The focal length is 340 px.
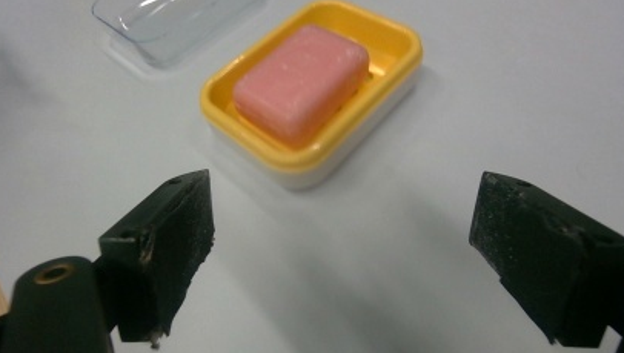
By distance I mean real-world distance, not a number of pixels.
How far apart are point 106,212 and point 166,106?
0.088 metres

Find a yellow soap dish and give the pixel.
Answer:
[398, 59]

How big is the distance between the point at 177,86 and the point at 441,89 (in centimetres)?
19.8

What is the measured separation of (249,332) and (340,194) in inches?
3.50

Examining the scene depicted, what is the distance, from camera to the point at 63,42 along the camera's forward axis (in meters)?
0.303

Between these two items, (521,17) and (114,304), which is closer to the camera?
(114,304)

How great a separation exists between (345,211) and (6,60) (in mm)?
335

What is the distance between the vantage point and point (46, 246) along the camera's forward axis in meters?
0.199

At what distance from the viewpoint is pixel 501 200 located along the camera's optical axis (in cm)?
8.3

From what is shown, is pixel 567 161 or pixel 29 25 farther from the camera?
pixel 29 25

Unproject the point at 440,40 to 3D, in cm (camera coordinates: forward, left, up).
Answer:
(25.9, -9.9, 10.6)

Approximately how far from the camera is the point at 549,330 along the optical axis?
70mm

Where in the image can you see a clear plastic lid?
(175, 17)

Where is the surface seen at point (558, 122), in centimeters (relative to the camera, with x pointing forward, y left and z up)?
(21.2, -15.6, 3.5)

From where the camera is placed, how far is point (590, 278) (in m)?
0.063

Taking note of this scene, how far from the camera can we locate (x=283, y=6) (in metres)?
0.299

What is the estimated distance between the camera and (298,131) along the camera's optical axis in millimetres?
182

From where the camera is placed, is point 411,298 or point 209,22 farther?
point 209,22

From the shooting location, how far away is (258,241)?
18.9 cm

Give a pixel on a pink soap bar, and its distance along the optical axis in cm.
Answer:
(302, 82), 19.0 cm
